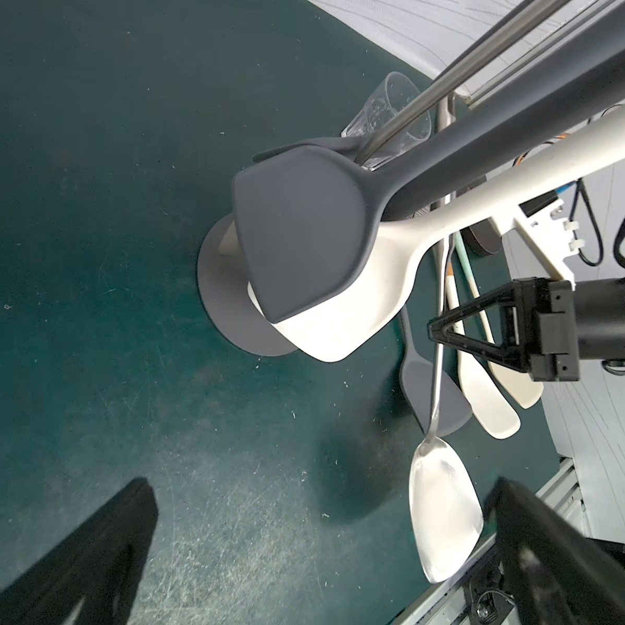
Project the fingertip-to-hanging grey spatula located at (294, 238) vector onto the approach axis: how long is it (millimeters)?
139 millimetres.
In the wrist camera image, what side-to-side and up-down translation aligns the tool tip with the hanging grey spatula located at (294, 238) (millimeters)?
Left by 18 millimetres, up by 26 millimetres.
